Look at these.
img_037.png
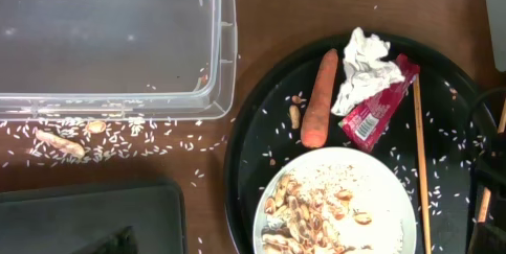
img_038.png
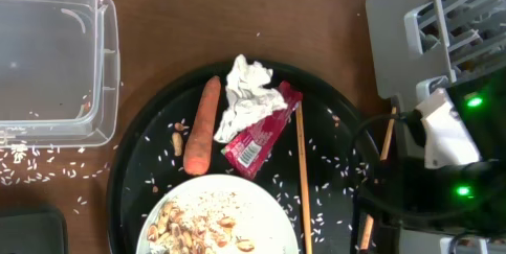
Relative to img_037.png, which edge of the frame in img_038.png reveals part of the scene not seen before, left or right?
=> right
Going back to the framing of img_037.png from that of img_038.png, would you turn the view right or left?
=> left
